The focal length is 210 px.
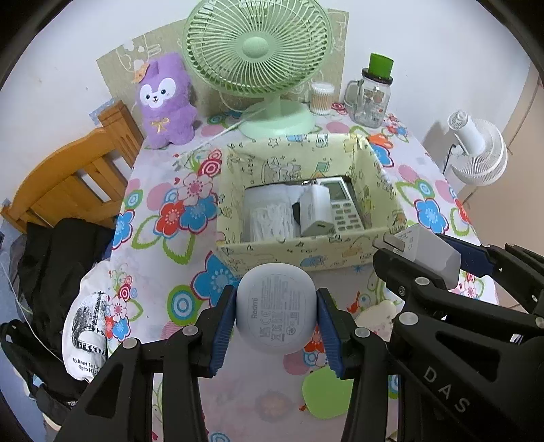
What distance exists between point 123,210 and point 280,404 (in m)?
0.433

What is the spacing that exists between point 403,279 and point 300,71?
12.28 inches

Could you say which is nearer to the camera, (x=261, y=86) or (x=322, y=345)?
(x=322, y=345)

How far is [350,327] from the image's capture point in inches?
3.03

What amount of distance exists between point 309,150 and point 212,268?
21.4 cm

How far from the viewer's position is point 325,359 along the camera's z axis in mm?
221

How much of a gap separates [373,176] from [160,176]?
0.389 meters

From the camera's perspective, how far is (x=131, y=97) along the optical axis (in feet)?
1.129

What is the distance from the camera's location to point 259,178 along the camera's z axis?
306 mm

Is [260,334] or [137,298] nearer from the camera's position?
[260,334]

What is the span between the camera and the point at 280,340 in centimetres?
10.0

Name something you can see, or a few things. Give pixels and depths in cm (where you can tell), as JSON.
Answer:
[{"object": "glass mug jar", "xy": [372, 99]}, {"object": "wooden chair", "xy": [71, 177]}, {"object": "green desk fan", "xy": [258, 65], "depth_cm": 21.9}, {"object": "cotton-swab jar", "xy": [322, 98], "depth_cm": 40.4}, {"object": "yellow fabric box", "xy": [296, 252], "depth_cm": 19.8}, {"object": "pale blue-grey earbud case", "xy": [276, 312], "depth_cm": 10.4}]

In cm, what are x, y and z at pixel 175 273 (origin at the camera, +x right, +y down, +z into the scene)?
(-14.4, 5.2, 27.9)

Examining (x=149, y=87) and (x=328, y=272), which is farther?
(x=149, y=87)

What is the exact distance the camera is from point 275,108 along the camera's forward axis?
0.388m

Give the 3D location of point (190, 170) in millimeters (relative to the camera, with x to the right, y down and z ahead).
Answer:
(-164, -133, 374)

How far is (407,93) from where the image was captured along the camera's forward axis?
45.3 centimetres

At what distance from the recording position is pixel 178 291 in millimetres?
267
